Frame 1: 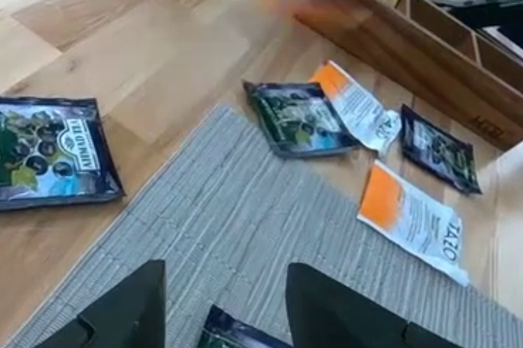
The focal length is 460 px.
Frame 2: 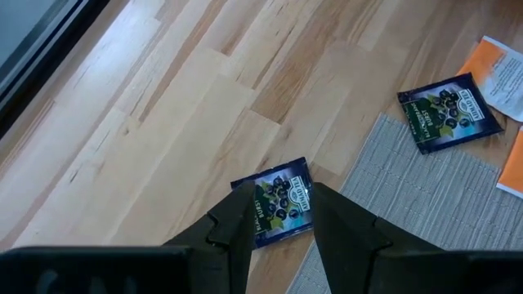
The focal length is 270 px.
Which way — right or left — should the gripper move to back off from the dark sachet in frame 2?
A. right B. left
B
